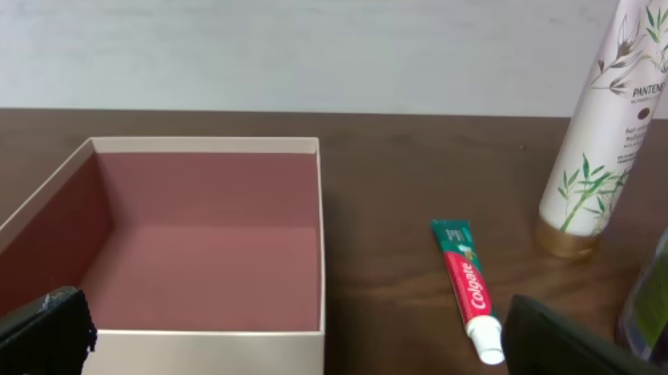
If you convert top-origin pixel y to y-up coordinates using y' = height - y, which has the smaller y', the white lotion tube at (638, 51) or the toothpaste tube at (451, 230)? The toothpaste tube
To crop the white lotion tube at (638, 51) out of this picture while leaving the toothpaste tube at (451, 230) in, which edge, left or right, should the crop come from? Right
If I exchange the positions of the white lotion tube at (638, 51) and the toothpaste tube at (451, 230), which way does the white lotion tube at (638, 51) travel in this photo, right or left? Left
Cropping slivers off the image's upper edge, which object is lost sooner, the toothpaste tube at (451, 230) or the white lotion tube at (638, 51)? The white lotion tube
